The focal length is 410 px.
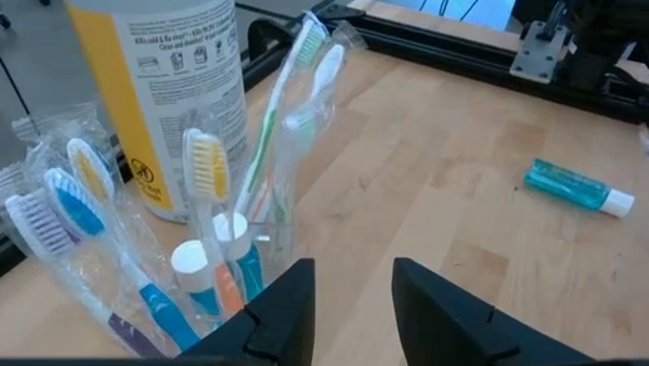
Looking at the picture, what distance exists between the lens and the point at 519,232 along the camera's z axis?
14.35 inches

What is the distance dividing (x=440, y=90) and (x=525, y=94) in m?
0.110

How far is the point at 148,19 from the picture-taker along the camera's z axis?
9.21 inches

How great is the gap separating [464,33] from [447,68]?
11.7cm

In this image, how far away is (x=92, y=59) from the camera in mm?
260

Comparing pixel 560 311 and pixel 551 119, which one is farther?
pixel 551 119

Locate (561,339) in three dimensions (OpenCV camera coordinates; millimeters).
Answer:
(172, 113, 292)

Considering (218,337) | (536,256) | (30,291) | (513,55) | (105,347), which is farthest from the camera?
(513,55)

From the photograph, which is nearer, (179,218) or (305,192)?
(179,218)

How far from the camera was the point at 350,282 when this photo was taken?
32.0cm

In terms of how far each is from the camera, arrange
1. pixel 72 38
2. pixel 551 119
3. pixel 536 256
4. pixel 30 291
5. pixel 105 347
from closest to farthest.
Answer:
pixel 105 347
pixel 30 291
pixel 536 256
pixel 551 119
pixel 72 38

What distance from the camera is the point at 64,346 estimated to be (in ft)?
0.898

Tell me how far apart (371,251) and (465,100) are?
10.75 inches

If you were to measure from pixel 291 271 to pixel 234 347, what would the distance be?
0.036m

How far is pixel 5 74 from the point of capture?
2.132 m

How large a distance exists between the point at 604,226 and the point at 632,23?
0.232 meters

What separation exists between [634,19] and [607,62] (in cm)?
5.6

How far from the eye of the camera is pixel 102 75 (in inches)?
10.39

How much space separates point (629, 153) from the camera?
0.451 meters

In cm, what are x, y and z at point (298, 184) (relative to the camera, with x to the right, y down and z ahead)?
(-2.6, 0.2, 40.0)

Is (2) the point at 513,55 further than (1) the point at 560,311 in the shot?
Yes

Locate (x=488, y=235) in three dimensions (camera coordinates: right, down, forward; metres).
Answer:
(0.145, 0.046, 0.361)

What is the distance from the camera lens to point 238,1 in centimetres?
290.0
